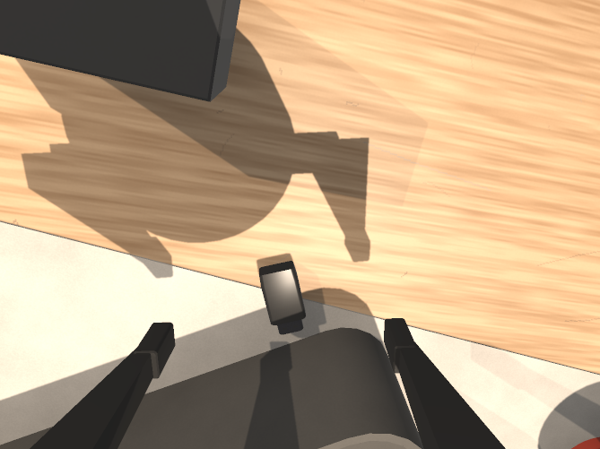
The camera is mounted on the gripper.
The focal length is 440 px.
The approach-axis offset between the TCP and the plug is three centimetres.
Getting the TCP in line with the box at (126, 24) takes four centimetres to the left and eleven centimetres up.
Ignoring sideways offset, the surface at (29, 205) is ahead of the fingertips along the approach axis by three centimetres.
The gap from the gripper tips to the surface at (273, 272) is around three centimetres.
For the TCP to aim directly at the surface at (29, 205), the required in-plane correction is ten centimetres to the left and five centimetres up.
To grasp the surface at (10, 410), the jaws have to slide left.
